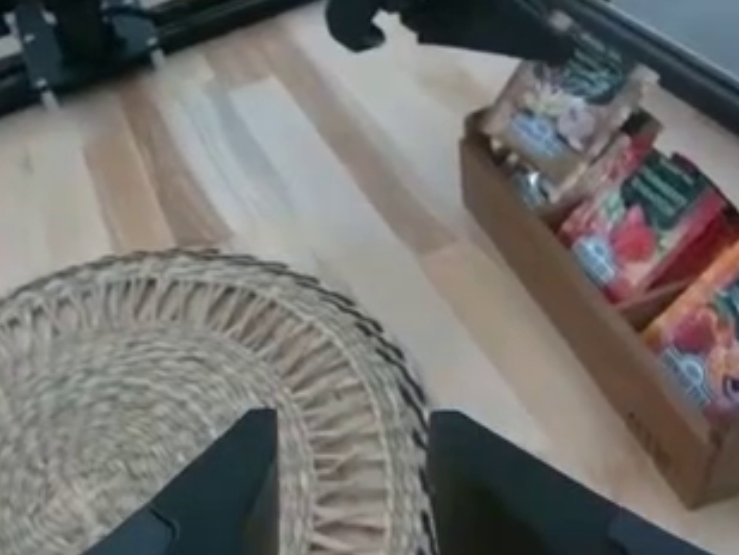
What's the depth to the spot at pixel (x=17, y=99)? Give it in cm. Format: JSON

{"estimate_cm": 69.1}

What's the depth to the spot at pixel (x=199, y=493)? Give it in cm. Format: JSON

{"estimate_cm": 7.5}

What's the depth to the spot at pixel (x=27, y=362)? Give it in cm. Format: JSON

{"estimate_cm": 45.8}

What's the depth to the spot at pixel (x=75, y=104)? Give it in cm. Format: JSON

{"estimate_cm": 68.8}

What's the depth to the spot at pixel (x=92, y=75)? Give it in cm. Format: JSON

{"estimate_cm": 69.0}

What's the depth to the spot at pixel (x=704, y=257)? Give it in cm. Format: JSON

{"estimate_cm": 38.0}

